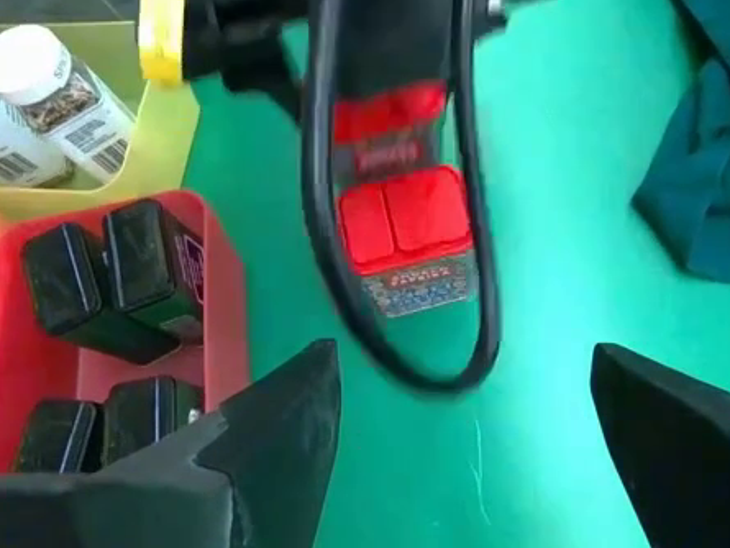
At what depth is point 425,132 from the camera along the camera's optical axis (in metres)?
0.249

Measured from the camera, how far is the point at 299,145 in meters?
0.388

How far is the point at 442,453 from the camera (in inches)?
11.60

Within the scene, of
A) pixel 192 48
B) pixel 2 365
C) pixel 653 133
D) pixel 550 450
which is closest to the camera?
pixel 192 48

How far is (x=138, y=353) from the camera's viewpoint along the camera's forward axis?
1.060ft

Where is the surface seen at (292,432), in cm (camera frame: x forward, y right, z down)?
(7.7, -1.0, 2.2)

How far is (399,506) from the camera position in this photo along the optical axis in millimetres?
290

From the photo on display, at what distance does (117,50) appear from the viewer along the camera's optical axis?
378 mm

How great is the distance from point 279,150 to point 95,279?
161mm

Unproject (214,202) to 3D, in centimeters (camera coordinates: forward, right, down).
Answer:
(38.4, -10.4, -5.0)

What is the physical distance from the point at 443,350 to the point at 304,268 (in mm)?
106

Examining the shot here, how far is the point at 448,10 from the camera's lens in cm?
17.2

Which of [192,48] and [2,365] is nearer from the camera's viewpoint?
[192,48]

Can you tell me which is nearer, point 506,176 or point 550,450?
point 550,450

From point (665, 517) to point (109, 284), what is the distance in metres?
0.271

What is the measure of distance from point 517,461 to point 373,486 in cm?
8.1

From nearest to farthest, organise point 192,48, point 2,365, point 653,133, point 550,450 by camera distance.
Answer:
point 192,48, point 550,450, point 2,365, point 653,133

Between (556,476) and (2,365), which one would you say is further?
(2,365)

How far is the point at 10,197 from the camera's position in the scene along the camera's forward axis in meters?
0.332

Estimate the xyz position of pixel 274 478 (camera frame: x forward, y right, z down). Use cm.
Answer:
(7.1, -1.2, 2.7)

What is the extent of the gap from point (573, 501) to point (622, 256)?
0.478ft

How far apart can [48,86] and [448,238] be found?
9.34 inches

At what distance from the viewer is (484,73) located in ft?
1.244
